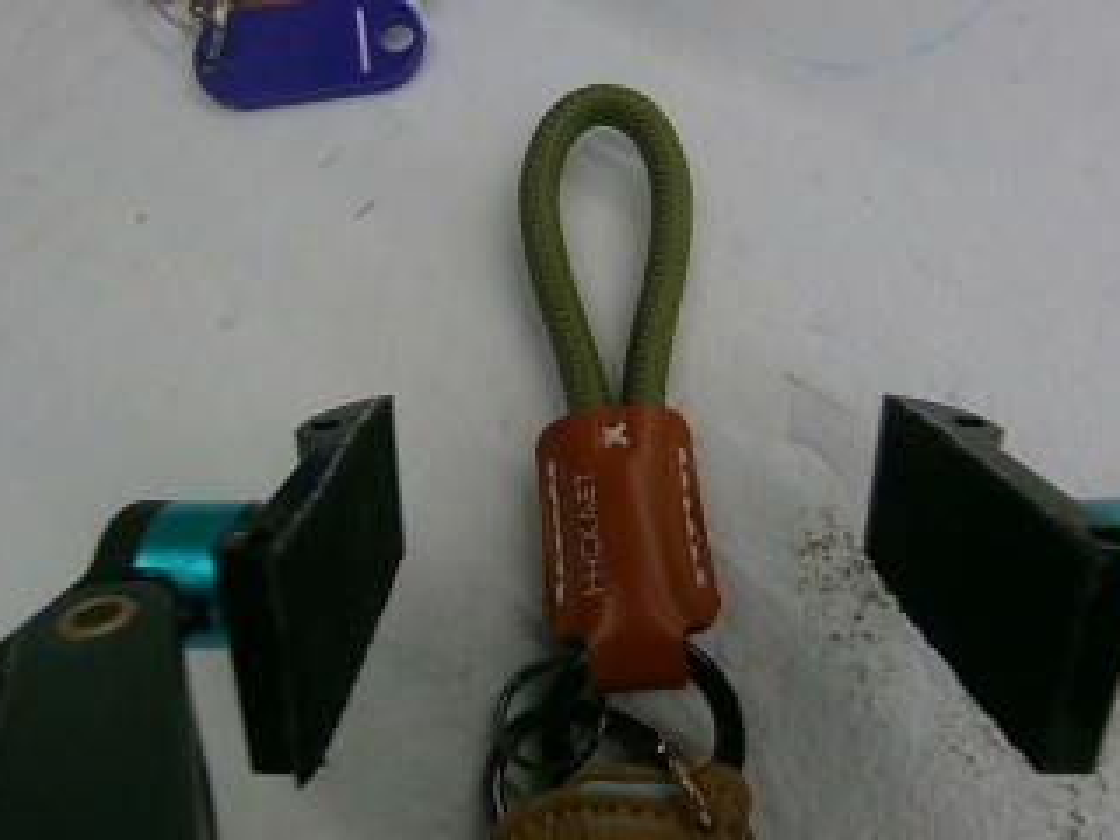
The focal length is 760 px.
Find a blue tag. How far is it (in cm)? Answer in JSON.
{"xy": [313, 43], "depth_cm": 15.5}
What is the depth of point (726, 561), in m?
0.117
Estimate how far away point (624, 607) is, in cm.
10.2
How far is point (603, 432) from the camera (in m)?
0.112
